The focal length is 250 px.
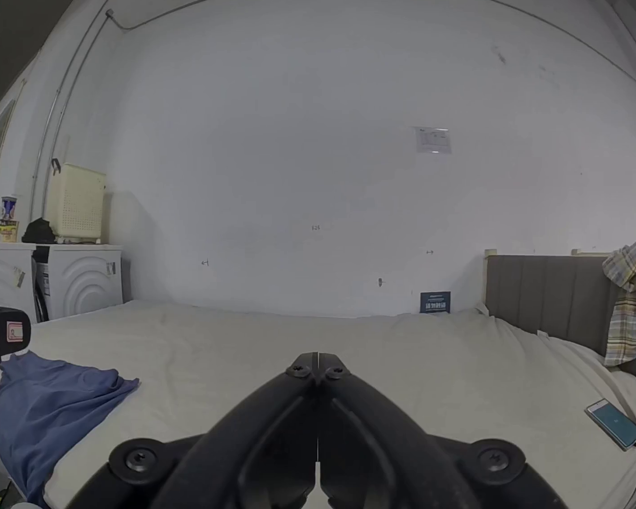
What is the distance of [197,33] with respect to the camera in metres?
1.413

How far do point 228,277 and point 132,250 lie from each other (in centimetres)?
77.1

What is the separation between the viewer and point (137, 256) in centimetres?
143.6

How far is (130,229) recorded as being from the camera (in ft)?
4.737

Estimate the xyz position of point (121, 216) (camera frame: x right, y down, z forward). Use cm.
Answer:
(-139.6, -25.8, 145.3)

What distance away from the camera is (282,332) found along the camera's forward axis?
0.979m

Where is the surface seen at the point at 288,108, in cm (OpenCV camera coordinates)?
(-17.5, -85.3, 133.3)

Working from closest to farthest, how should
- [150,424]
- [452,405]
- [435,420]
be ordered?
[150,424], [435,420], [452,405]

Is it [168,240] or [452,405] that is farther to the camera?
[168,240]

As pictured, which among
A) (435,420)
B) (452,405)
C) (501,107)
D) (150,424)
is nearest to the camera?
(150,424)

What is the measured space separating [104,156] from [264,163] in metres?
1.457

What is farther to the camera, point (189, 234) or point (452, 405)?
point (189, 234)

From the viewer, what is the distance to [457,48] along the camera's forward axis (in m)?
1.204

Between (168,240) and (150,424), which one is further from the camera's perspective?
(168,240)

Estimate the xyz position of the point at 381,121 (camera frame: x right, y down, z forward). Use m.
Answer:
(0.356, -0.741, 1.280)

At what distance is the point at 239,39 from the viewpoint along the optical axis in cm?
137.0

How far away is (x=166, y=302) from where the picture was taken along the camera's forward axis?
141.3cm

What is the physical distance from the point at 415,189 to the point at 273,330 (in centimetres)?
99.6

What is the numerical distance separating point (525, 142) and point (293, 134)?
58.94 inches

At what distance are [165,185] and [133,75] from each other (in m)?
1.292

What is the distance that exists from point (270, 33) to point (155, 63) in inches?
40.71

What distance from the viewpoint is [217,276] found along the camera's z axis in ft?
4.516

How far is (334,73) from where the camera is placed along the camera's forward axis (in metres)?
1.300
